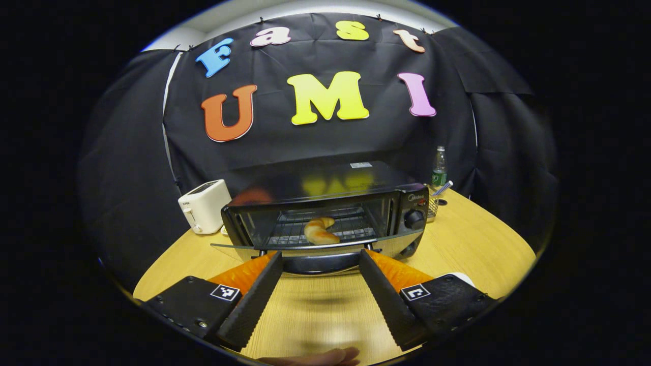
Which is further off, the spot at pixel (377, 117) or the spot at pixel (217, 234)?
The spot at pixel (377, 117)
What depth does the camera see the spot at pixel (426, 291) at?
58 mm
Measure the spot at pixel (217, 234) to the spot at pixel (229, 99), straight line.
639 mm
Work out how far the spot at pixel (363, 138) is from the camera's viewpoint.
613 mm
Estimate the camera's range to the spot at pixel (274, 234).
335 mm
